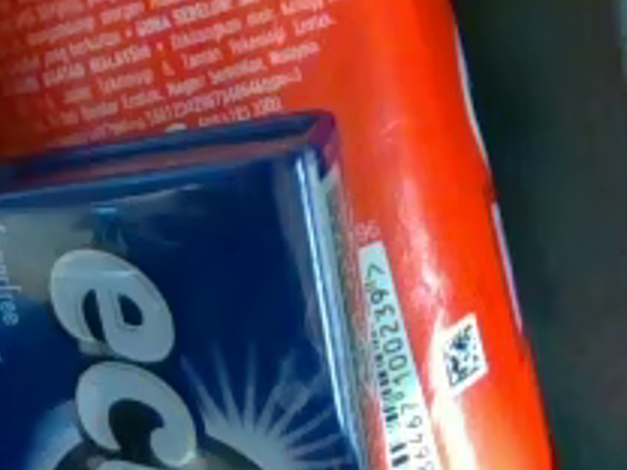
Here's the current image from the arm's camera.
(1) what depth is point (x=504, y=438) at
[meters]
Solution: 0.130
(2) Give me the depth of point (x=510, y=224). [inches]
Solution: 5.6
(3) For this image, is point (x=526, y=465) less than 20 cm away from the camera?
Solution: yes
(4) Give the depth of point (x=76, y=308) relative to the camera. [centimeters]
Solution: 8.2
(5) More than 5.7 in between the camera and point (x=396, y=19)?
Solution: no
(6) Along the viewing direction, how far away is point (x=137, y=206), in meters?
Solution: 0.081
